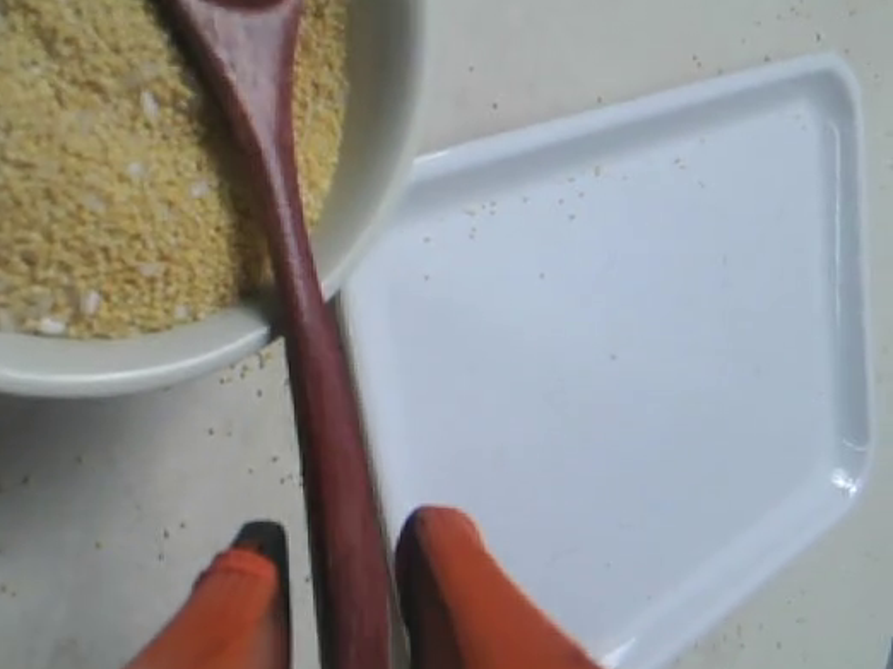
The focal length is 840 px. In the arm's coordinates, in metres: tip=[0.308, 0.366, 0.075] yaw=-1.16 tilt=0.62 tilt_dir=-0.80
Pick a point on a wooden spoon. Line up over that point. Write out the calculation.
Wooden spoon: at (236, 23)
Where the gripper would land: (354, 592)
Error right in the picture ≈ 0.002 m
Error up in the picture ≈ 0.084 m
Picture right, in the arm's axes = (cos(yaw), sin(yaw)) = (cos(-1.16), sin(-1.16)) = (0.399, -0.917)
Picture up, in the arm's axes = (-sin(yaw), cos(yaw)) = (0.917, 0.399)
Move = error right × picture right + error up × picture up = 0.002 × (0.399, -0.917) + 0.084 × (0.917, 0.399) = (0.078, 0.032) m
New position = tip + move = (0.308, 0.366) + (0.078, 0.032) = (0.386, 0.398) m
Distance to move = √(0.078² + 0.032²) = 0.084 m
Lined up before moving (within 0.02 m)? 0.084 ≥ 0.02, so no
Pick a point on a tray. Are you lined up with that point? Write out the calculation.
Tray: at (606, 313)
Where the gripper would land: (354, 592)
Error right in the picture ≈ 0.163 m
Error up in the picture ≈ 0.025 m
Picture right, in the arm's axes = (cos(yaw), sin(yaw)) = (cos(-1.16), sin(-1.16)) = (0.399, -0.917)
Picture up, in the arm's axes = (-sin(yaw), cos(yaw)) = (0.917, 0.399)
Move = error right × picture right + error up × picture up = 0.163 × (0.399, -0.917) + 0.025 × (0.917, 0.399) = (0.088, -0.139) m
New position = tip + move = (0.308, 0.366) + (0.088, -0.139) = (0.396, 0.227) m
Distance to move = √(0.088² + (-0.139)²) = 0.165 m
Lined up (within 0.02 m)? 0.165 ≥ 0.02, so no
